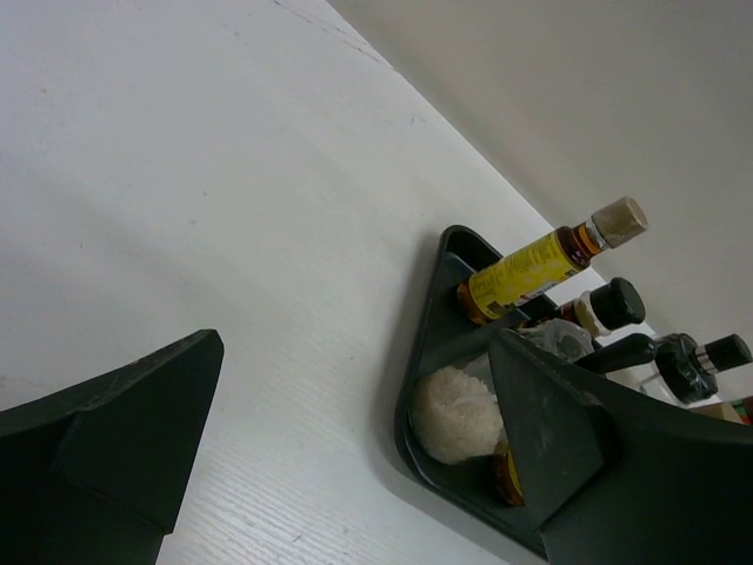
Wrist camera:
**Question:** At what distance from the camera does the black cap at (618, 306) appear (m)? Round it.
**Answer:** about 0.35 m

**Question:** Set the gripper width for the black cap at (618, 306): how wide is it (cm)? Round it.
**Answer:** about 4 cm

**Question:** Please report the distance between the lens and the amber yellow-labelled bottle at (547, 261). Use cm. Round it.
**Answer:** about 34 cm

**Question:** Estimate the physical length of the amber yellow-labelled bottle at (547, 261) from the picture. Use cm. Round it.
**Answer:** about 15 cm

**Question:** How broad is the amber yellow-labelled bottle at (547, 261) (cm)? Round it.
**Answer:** about 3 cm

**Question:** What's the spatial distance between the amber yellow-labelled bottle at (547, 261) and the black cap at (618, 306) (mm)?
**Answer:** about 73 mm

